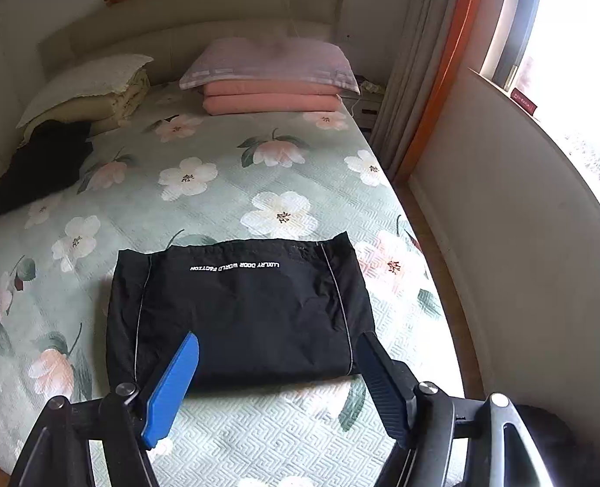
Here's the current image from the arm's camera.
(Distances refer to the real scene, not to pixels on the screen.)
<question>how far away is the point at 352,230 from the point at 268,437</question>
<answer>The straight-line distance between the point at 268,437 and the point at 352,230 is 0.544 metres.</answer>
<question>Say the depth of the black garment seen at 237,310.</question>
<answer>The camera is separated from the black garment seen at 237,310 by 0.443 metres.</answer>
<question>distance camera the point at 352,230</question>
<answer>The point at 352,230 has a depth from the camera of 0.715 metres.</answer>
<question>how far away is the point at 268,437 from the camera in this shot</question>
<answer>From the viewpoint of this photo, the point at 268,437 is 0.401 metres away.</answer>
